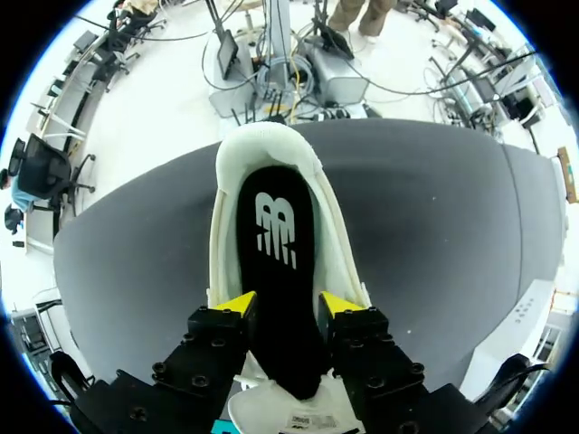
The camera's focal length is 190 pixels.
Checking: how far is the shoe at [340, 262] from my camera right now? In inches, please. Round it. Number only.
4
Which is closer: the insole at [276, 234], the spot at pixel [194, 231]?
insole at [276, 234]
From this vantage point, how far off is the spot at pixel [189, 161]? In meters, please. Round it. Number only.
0.20
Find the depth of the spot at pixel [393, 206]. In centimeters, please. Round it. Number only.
19
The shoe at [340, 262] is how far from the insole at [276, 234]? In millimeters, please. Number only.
42
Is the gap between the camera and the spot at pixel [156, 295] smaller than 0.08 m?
no
